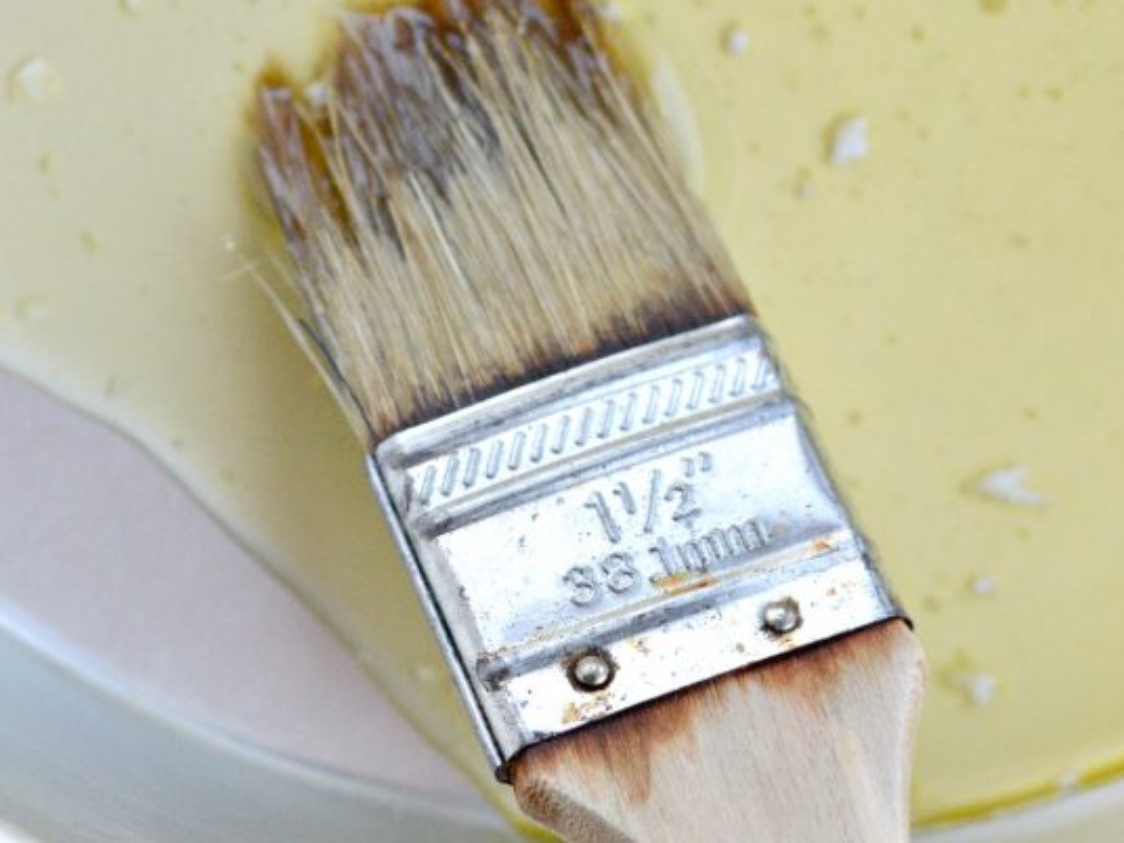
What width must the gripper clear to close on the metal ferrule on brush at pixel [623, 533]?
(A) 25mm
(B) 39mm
B
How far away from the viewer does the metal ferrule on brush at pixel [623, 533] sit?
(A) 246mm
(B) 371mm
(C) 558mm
B
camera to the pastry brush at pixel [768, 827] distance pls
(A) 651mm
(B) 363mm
B
